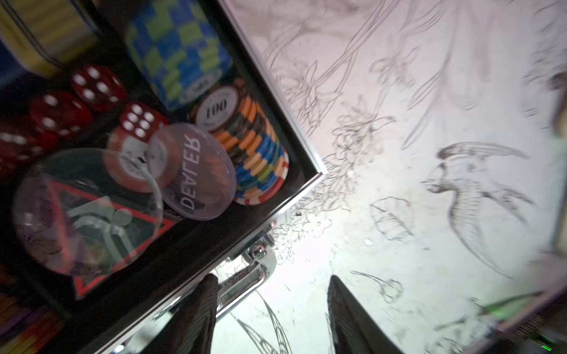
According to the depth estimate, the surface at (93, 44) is nine centimetres from the camera.
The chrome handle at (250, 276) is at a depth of fourteen centimetres.
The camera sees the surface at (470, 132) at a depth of eighteen centimetres.
